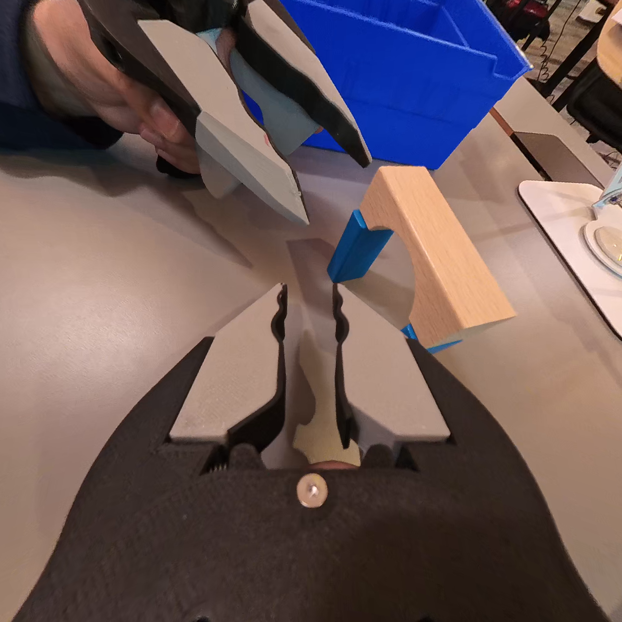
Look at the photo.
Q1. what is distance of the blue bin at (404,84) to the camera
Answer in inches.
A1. Approximately 8.7 in

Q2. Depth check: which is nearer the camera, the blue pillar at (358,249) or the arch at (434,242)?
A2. The arch

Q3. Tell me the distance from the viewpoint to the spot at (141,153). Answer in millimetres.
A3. Approximately 221 mm

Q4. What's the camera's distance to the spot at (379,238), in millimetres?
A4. Approximately 167 mm

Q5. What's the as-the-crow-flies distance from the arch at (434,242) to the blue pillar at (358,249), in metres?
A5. Approximately 0.061 m

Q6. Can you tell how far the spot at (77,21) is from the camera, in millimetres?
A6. Approximately 125 mm

